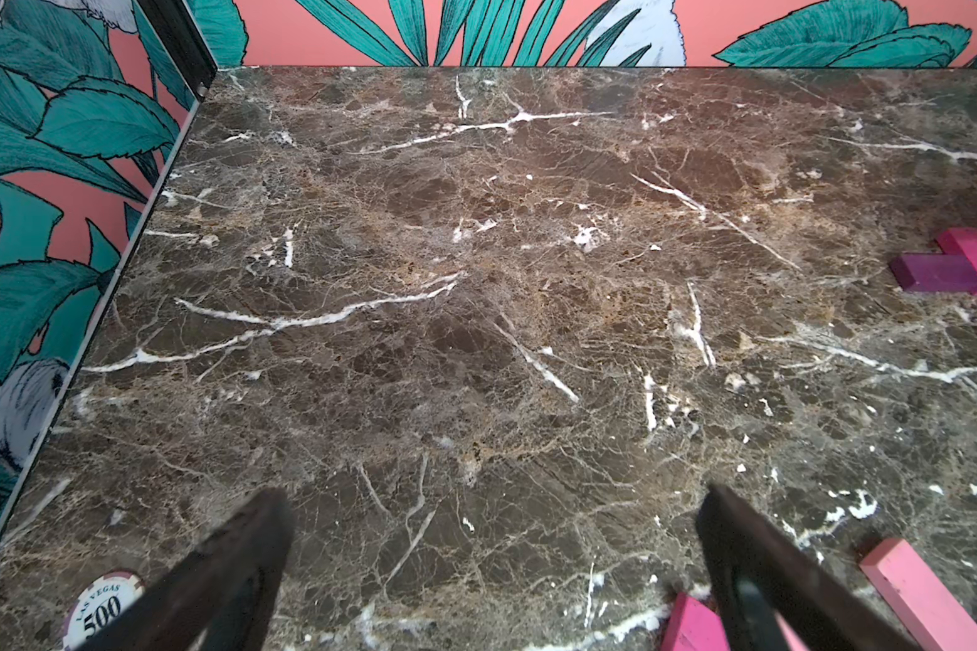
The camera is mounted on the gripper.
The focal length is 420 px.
Question: How far away along the pointing direction is the hot pink block @ (931,614) from the gripper fingertips in cm? Round it. Answer in JSON.
Answer: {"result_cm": 7}

Question: Which side would I find the hot pink block @ (931,614) on relative to my fingers, left or right? Answer in JSON.
Answer: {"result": "right"}

